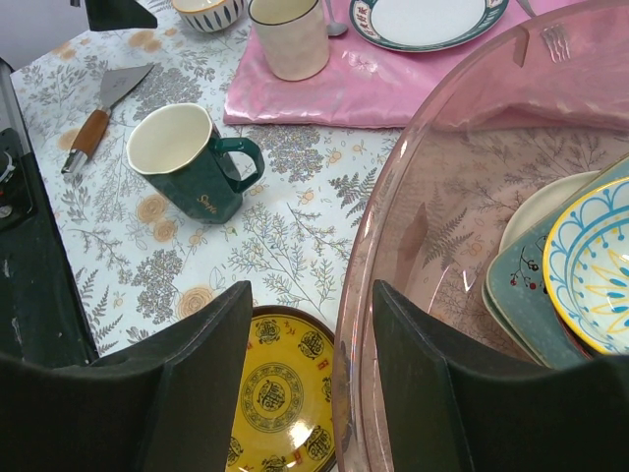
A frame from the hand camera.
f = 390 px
Which way the patterned bowl at (586, 260) moves to reach the yellow plate at (282, 422), left or right in the image: left.
Since the dark mug won't move, the patterned bowl at (586, 260) must go to the left in the image to meet it.
